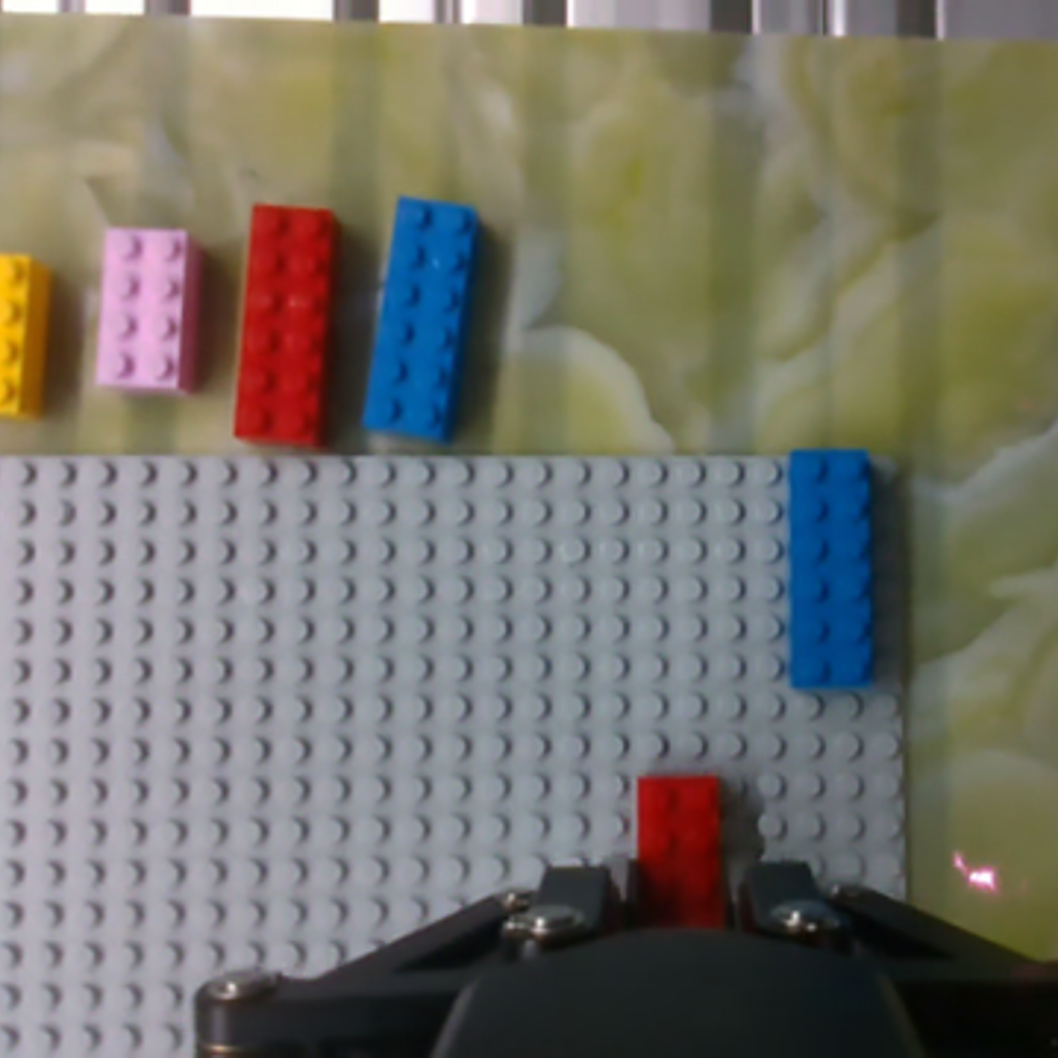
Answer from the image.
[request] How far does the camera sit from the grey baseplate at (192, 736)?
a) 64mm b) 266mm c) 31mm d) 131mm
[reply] b) 266mm
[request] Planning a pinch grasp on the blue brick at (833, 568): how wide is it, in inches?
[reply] 0.6in
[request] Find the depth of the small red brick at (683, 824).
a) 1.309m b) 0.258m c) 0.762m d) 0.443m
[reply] b) 0.258m
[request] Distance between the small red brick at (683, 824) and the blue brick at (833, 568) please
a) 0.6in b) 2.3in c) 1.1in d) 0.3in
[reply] b) 2.3in
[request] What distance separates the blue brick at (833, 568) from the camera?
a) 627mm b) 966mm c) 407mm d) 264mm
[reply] d) 264mm
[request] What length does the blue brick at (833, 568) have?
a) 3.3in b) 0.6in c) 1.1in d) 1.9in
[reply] d) 1.9in
